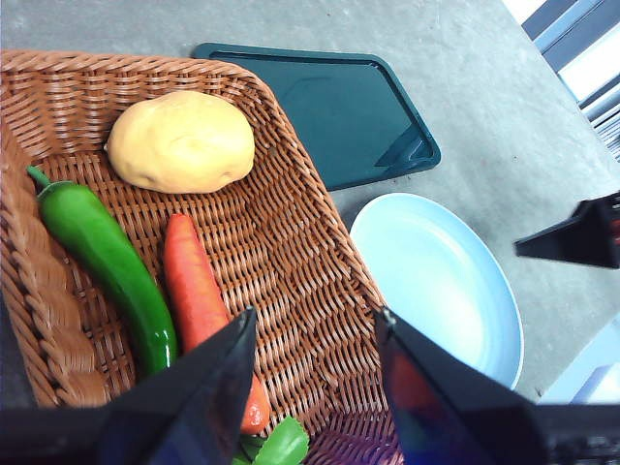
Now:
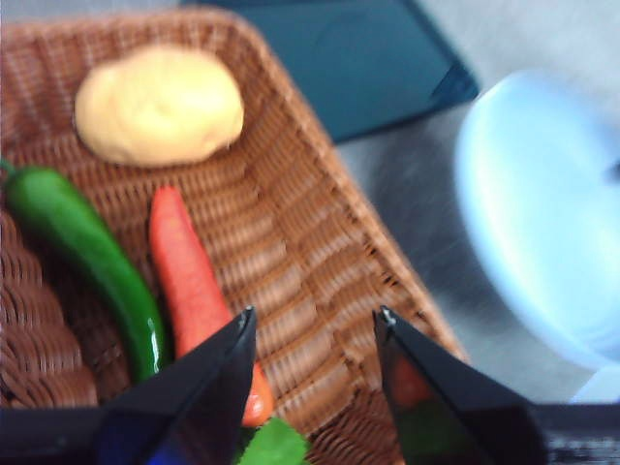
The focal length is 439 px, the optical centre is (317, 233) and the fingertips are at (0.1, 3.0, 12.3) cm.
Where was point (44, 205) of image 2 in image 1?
[78, 218]
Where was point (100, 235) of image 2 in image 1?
[127, 250]
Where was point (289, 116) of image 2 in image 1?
[294, 161]
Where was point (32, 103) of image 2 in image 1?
[65, 122]
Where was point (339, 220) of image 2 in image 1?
[331, 256]
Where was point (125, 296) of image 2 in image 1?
[146, 309]
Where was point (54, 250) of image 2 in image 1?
[83, 260]
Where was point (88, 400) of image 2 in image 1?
[103, 400]
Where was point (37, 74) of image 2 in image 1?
[75, 97]
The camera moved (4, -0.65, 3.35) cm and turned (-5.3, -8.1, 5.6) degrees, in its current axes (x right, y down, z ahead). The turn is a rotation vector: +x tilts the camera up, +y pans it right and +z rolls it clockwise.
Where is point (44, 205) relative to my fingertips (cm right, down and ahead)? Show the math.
In image 1: (78, 218)
Lens distortion: small
Without the rotation = (78, 218) rotated by (5.3, 8.1, -5.6) degrees = (150, 199)
Disparity in x = 150 - 44 = 106 px
Pixels from centre = 150 - 317 = -167 px
Depth = (focal length * move right - pixels from centre * move ahead) / disparity = (439 * 4 - (-167) * 3.35) / 106 = (1756 - (-559.45)) / 106 = 2315.45 / 106 = 21.8 cm
Right of the camera = (x - centre x) * depth / focal length = (44 - 317) * 21.8 / 439 = -13.6 cm
Down from the camera = (y - centre y) * depth / focal length = (205 - 233) * 21.8 / 439 = -1.4 cm
Offset = (right, down, depth) - fingertips = (-13.6, -1.4, 21.8) - (0.1, 3.0, 12.3) = (-13.7, -4.4, 9.5) cm
Would the fingertips close on that exact spot? no
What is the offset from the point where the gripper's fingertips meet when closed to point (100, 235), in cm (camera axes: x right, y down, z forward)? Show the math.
In image 1: (127, 250)
Lens distortion: small
Without the rotation = (127, 250) rotated by (5.3, 8.1, -5.6) degrees = (197, 224)
Disparity in x = 197 - 100 = 97 px
Pixels from centre = 197 - 317 = -120 px
Depth = (focal length * move right - pixels from centre * move ahead) / disparity = (439 * 4 - (-120) * 3.35) / 97 = (1756 - (-402)) / 97 = 2158 / 97 = 22.2 cm
Right of the camera = (x - centre x) * depth / focal length = (100 - 317) * 22.2 / 439 = -11.0 cm
Down from the camera = (y - centre y) * depth / focal length = (235 - 233) * 22.2 / 439 = 0.1 cm
Offset = (right, down, depth) - fingertips = (-11.0, 0.1, 22.2) - (0.1, 3.0, 12.3) = (-11.1, -2.9, 9.9) cm
Would the fingertips close on that exact spot? no
